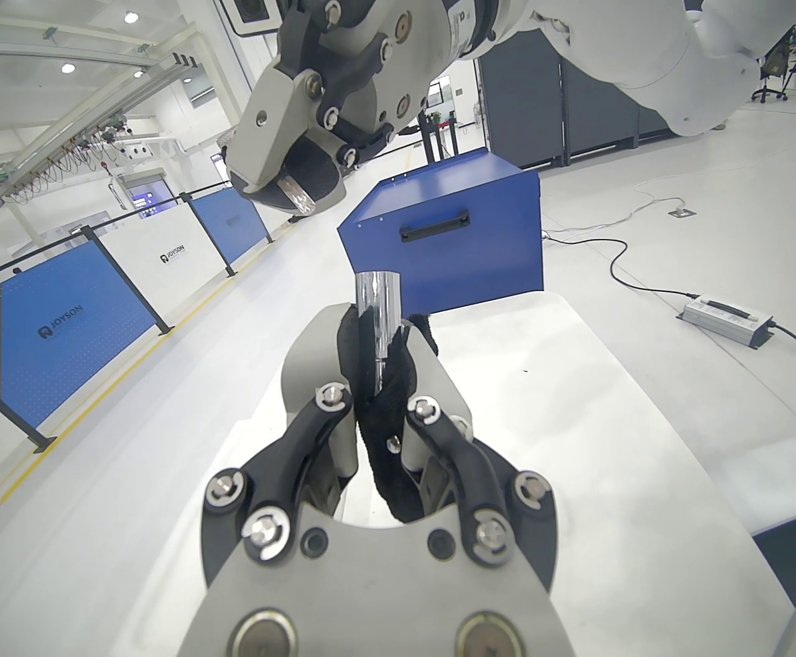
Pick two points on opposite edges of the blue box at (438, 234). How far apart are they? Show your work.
Actual size ≈ 40.4 cm
Opposite edges: (347, 254), (541, 212)
Size in the image = √((541 - 347)² + (254 - 212)²) = 198 px
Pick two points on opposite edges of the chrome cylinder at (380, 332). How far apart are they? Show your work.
Actual size ≈ 4.1 cm
Opposite edges: (377, 270), (382, 369)
Size in the image = √((382 - 377)² + (369 - 270)²) = 99 px
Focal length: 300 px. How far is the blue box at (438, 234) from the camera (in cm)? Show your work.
Depth = focal length · actual size / size in the image = 300 · 40.4 / 198 = 61.2 cm
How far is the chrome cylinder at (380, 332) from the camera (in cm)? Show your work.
Depth = focal length · actual size / size in the image = 300 · 4.1 / 99 = 12.4 cm
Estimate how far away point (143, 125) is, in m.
5.031
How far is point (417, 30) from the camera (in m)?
0.127
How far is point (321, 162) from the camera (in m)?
0.147
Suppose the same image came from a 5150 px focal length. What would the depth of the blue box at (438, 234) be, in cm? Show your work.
Depth = focal length · actual size / size in the image = 5150 · 40.4 / 198 = 1050.8 cm
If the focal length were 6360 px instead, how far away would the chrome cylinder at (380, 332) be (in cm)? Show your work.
Depth = focal length · actual size / size in the image = 6360 · 4.1 / 99 = 263.4 cm
